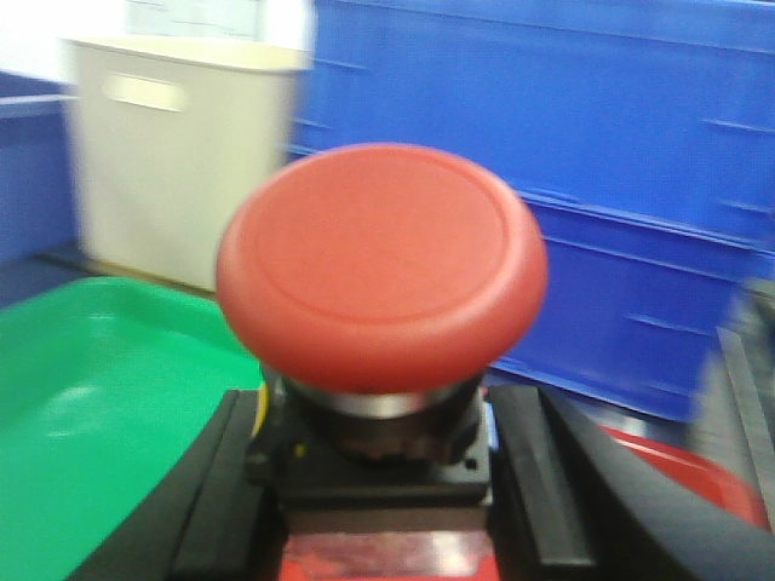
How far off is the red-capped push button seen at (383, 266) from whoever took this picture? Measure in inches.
3.1 in
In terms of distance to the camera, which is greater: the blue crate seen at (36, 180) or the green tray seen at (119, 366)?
the blue crate
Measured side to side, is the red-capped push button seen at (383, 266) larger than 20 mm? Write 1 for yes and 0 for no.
1
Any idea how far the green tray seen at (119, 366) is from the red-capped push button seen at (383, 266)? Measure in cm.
46.6 cm
